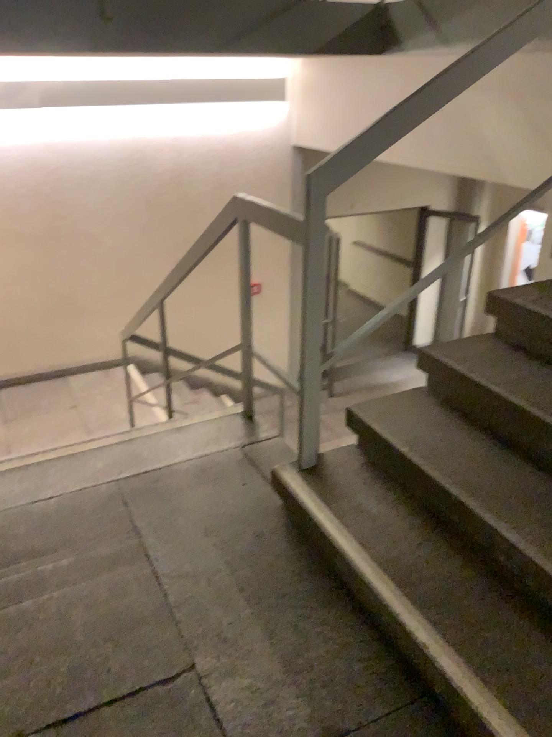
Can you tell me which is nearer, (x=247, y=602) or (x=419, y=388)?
(x=247, y=602)

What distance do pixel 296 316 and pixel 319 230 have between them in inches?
10.4

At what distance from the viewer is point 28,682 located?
1505 mm

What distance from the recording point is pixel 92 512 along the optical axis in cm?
208

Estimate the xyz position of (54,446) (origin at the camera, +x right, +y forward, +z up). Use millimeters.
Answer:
(-865, 2420, -337)

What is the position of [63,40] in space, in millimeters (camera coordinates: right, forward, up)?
(-1337, 3891, 2020)

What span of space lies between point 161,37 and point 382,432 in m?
3.19

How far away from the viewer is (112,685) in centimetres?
149

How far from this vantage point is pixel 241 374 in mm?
2393

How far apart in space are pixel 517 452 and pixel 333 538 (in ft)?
1.96

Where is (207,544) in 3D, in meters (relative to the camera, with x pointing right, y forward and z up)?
(-0.21, 1.94, -0.58)

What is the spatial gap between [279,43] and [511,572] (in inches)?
150

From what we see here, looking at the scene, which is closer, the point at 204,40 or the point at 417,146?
the point at 204,40

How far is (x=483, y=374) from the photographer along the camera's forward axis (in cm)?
191

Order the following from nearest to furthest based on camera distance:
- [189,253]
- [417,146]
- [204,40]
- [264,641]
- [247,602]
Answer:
1. [264,641]
2. [247,602]
3. [189,253]
4. [204,40]
5. [417,146]

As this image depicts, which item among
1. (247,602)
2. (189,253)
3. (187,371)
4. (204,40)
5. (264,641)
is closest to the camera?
(264,641)

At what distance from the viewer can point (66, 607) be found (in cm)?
172

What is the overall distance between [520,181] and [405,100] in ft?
9.85

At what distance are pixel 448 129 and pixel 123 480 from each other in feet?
12.1

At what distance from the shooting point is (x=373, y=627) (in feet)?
5.37

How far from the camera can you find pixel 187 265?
278cm

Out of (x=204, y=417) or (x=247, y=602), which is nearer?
(x=247, y=602)

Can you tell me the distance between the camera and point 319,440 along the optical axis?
2.06 metres
